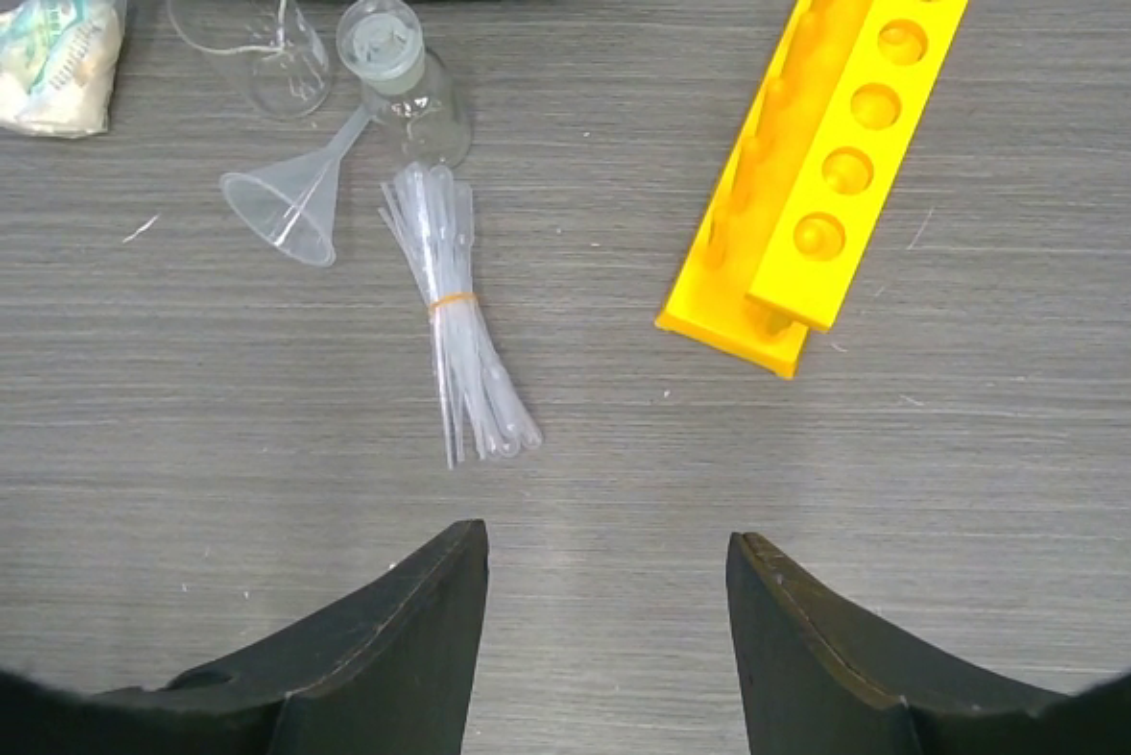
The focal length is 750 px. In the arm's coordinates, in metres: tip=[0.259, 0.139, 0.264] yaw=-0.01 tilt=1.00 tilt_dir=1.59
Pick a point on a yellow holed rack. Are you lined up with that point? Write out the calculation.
Yellow holed rack: at (799, 196)
Where the gripper would land if lowered straight down: (636, 552)
Gap right in the picture: about 0.073 m
Gap up in the picture: about 0.150 m
Picture right, in the arm's axes = (cos(yaw), sin(yaw)) = (cos(-0.01), sin(-0.01)) = (1.000, -0.010)
Picture up, in the arm's axes = (-sin(yaw), cos(yaw)) = (0.010, 1.000)
Move = gap right * picture right + gap up * picture up = 0.073 * (1.000, -0.010) + 0.150 * (0.010, 1.000) = (0.074, 0.149) m
New position = tip + move = (0.259, 0.139) + (0.074, 0.149) = (0.333, 0.288) m
Distance to move = sqrt(0.074^2 + 0.149^2) = 0.166 m
Lined up (within 0.02 m)? 0.166 >= 0.02, so no
